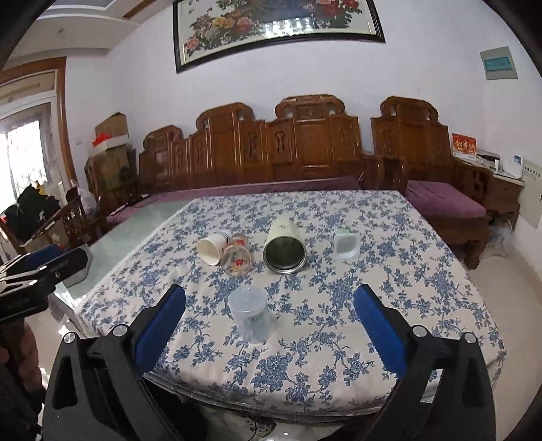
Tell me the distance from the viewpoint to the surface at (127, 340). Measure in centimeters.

6.1 cm

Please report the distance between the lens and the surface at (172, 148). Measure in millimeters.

1706 mm

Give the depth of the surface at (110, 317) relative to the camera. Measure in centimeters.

34.4 cm

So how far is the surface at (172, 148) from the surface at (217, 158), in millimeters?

519 mm

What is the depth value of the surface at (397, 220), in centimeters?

57.4 cm

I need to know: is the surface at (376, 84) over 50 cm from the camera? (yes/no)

yes

